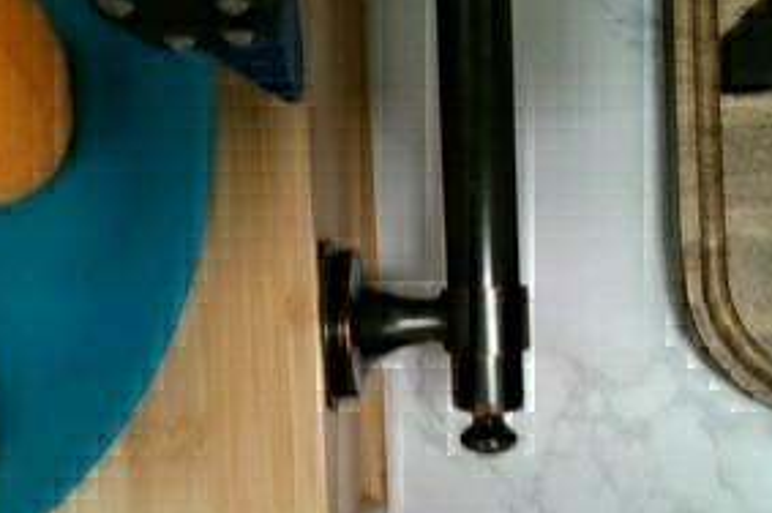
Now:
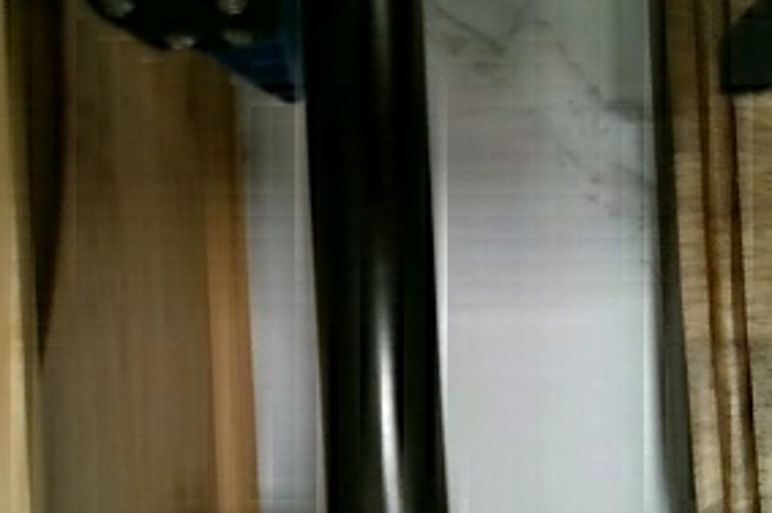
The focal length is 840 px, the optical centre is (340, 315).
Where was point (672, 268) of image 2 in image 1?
[670, 81]
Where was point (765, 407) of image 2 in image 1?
[731, 174]
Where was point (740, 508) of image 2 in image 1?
[712, 246]
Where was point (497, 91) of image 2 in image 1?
out of view
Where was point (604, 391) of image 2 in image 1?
[621, 174]
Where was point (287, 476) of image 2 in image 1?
[396, 240]
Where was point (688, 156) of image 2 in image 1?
out of view
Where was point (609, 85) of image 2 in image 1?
out of view
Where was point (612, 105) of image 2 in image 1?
out of view
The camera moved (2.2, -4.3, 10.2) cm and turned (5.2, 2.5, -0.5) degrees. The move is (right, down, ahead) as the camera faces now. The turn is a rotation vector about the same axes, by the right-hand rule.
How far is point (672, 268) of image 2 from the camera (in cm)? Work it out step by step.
In image 1: (670, 81)
Lens distortion: small
Corrected for the turn = (670, 81) rotated by (-5.2, -2.5, 0.5) degrees = (624, 167)
Shift in y = 167 − 268 = -101 px
Pixels from centre = 167 − 315 = -148 px
Depth = (focal length × move down − pixels from centre × move ahead) ÷ shift = (840 × (-4.3) − (-148) × 10.2) ÷ (-101) = (-3612 − (-1509.6)) ÷ (-101) = -2102.4 ÷ (-101) = 20.8 cm
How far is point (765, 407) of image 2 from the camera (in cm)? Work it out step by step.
In image 1: (731, 174)
Lens distortion: small
Corrected for the turn = (731, 174) rotated by (-5.2, -2.5, 0.5) degrees = (684, 256)
Shift in y = 256 − 407 = -151 px
Pixels from centre = 256 − 315 = -59 px
Depth = (focal length × move down − pixels from centre × move ahead) ÷ shift = (840 × (-4.3) − (-59) × 10.2) ÷ (-151) = (-3612 − (-601.8)) ÷ (-151) = -3010.2 ÷ (-151) = 19.9 cm
